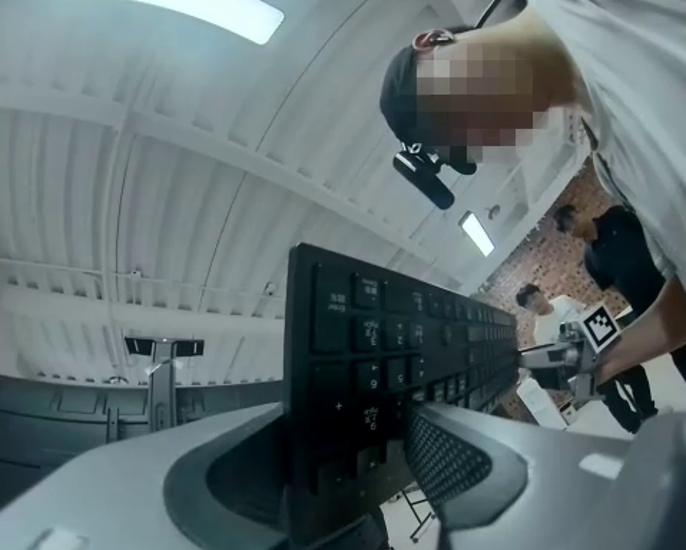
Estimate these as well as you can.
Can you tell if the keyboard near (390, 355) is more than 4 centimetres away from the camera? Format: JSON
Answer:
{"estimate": true}
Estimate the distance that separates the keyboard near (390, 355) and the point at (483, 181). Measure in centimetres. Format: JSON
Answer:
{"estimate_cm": 303.8}
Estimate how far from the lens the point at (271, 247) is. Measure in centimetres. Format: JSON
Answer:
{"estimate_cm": 177.4}
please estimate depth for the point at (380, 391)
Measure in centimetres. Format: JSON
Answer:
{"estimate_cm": 8.9}
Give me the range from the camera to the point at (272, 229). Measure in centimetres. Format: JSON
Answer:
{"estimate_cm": 168.6}
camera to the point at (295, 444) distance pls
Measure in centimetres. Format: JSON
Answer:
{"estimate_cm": 6.4}
